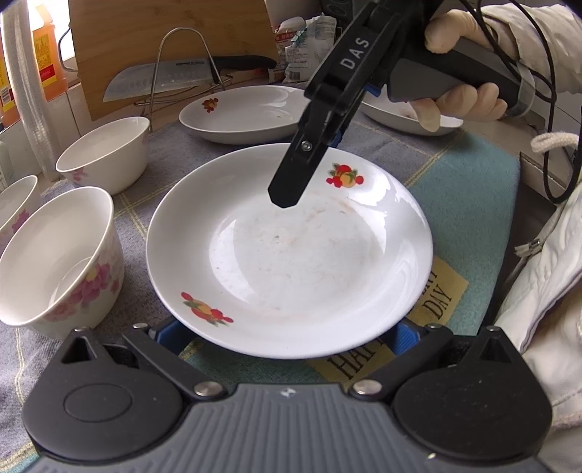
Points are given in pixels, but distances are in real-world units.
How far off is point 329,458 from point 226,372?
0.344 feet

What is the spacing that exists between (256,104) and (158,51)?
0.596 ft

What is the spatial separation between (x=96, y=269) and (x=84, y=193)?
0.253 feet

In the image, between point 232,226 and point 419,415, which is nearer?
point 419,415

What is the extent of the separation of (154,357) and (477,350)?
0.344ft

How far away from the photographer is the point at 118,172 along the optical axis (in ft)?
0.69

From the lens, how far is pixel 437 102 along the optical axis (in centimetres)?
14.7

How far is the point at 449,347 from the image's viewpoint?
82 millimetres

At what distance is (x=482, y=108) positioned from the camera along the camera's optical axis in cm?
13.3

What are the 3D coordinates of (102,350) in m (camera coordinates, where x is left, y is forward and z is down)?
(0.063, 0.070, 0.036)

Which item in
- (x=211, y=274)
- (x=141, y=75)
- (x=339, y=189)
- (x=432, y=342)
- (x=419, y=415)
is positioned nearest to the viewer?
(x=419, y=415)

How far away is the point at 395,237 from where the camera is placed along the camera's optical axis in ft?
0.57

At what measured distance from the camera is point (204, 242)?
184 millimetres

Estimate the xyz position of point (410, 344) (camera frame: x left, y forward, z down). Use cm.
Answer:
(-5.0, 9.8, 4.1)

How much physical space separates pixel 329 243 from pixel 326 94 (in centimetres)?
10.8

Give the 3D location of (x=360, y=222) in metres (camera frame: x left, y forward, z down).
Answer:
(-0.054, 0.200, -0.016)

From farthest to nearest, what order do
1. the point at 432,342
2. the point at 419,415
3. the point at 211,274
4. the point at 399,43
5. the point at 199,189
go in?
1. the point at 199,189
2. the point at 211,274
3. the point at 399,43
4. the point at 432,342
5. the point at 419,415

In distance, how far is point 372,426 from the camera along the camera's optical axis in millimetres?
47

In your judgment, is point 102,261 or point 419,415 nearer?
point 419,415

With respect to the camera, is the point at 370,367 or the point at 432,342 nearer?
the point at 432,342

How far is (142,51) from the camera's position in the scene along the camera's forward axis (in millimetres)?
279

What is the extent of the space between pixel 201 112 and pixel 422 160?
0.966ft

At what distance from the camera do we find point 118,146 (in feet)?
0.85
